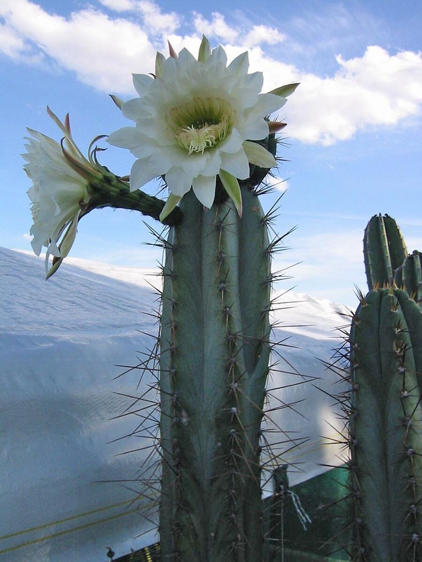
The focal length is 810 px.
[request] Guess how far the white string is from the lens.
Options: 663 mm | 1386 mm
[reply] 1386 mm
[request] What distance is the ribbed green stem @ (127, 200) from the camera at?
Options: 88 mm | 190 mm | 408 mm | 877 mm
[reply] 877 mm
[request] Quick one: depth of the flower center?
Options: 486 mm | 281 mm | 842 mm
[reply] 842 mm
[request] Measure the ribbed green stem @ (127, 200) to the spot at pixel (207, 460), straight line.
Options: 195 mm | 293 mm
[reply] 293 mm
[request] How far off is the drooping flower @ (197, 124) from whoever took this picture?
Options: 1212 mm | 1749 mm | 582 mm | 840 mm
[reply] 840 mm
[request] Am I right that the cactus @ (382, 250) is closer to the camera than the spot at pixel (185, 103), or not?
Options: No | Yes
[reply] No
